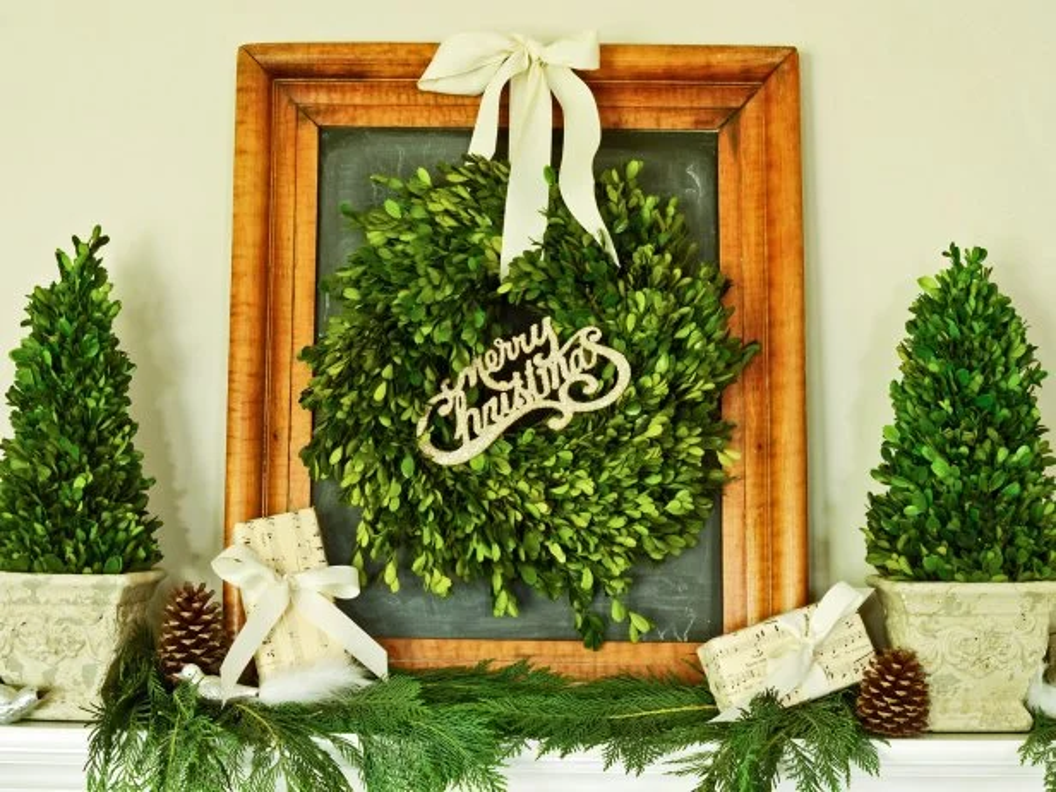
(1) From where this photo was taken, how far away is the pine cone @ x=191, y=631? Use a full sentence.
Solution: Along the camera's viewing axis, the pine cone @ x=191, y=631 is 1.46 m out.
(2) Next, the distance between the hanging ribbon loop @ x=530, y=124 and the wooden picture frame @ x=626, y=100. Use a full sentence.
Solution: The estimated distance from the wooden picture frame @ x=626, y=100 to the hanging ribbon loop @ x=530, y=124 is 0.10 m.
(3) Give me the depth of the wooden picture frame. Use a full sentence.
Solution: Seen from the camera, the wooden picture frame lies at a depth of 1.58 m.
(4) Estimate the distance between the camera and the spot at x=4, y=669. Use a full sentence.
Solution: The spot at x=4, y=669 has a depth from the camera of 1.43 m.
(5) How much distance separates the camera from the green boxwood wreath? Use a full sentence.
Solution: In this image, the depth of the green boxwood wreath is roughly 1.49 m.
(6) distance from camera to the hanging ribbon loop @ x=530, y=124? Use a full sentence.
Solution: Measured from the camera, the hanging ribbon loop @ x=530, y=124 is 1.54 m away.
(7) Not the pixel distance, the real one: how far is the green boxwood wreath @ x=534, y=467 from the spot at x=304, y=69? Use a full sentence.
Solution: The Euclidean distance from the green boxwood wreath @ x=534, y=467 to the spot at x=304, y=69 measures 0.42 m.
